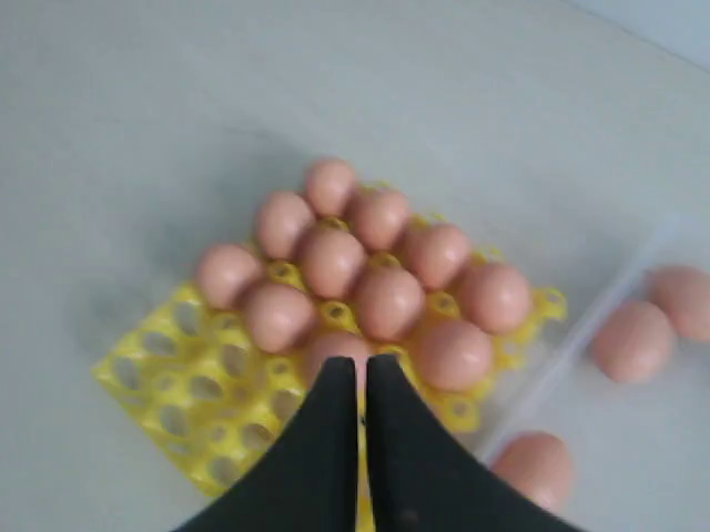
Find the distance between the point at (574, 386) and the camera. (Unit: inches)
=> 14.2
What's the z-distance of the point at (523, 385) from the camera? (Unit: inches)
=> 14.3
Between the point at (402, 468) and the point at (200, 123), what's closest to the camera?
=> point at (402, 468)
